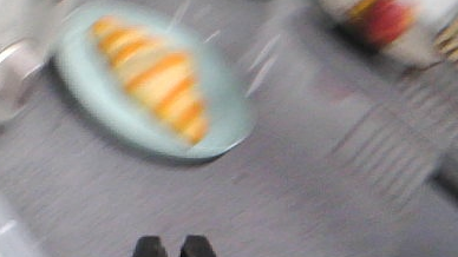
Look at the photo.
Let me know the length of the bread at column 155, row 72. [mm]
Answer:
Maybe 143 mm.
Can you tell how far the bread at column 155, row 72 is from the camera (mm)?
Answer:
I'd estimate 516 mm.
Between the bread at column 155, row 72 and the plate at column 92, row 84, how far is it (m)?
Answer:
The distance is about 0.056 m.
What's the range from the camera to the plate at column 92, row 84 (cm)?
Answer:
Depth: 51.4 cm.
